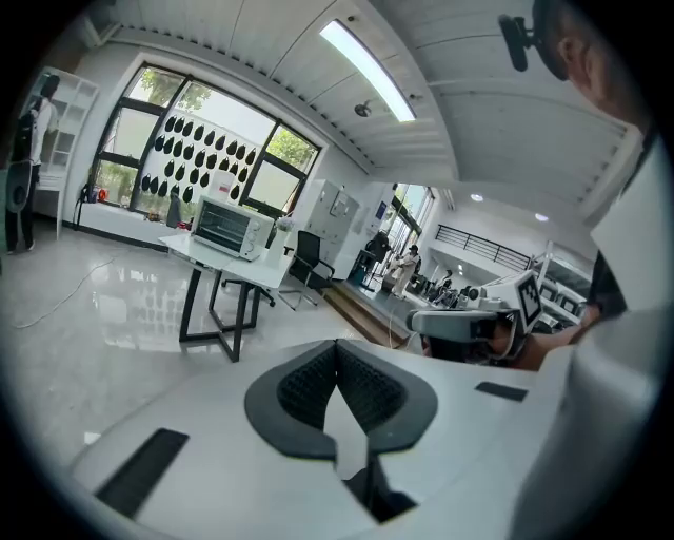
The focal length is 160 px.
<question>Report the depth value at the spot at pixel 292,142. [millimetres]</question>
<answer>The spot at pixel 292,142 sits about 2443mm away.</answer>
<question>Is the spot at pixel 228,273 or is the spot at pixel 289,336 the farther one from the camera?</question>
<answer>I'd go with the spot at pixel 289,336.</answer>
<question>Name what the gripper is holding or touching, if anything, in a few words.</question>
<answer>Nothing</answer>
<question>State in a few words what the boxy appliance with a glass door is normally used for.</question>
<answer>Baking or toasting food</answer>
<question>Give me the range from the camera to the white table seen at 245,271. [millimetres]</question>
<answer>The white table seen at 245,271 sits about 745mm away.</answer>
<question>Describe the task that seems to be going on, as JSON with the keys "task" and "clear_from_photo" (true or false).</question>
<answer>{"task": "a person seems to be handling or operating a gripper device, with no object being manipulated yet", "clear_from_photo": false}</answer>
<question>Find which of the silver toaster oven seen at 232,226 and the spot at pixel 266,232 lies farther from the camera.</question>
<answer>the spot at pixel 266,232</answer>
